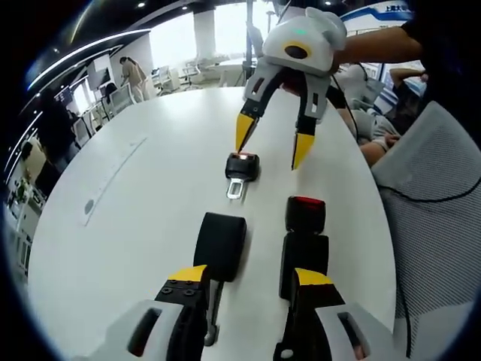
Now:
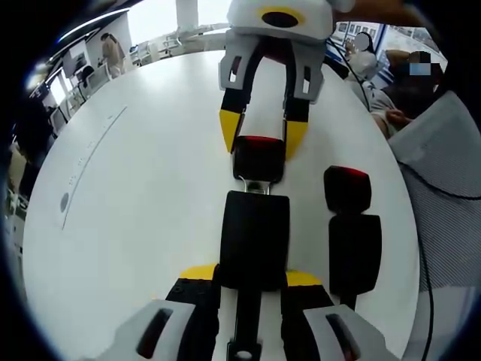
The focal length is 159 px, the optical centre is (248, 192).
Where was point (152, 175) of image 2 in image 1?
[164, 192]
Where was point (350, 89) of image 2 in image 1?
[344, 124]
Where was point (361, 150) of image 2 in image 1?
[338, 182]
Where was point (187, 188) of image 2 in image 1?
[187, 204]
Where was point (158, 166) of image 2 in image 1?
[169, 186]
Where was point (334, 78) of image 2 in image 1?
[333, 113]
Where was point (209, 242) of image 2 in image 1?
[194, 241]
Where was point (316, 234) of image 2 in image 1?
[274, 247]
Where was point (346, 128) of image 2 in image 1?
[326, 163]
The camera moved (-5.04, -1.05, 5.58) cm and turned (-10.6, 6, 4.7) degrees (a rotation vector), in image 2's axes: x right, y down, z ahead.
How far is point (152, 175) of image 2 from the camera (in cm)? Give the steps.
Match in image 1: (164, 192)
Lens distortion: too large to triangulate
Estimated depth ≈ 16.0 cm
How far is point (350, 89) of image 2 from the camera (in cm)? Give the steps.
Match in image 1: (344, 124)
Lens distortion: too large to triangulate
Estimated depth ≈ 30.9 cm
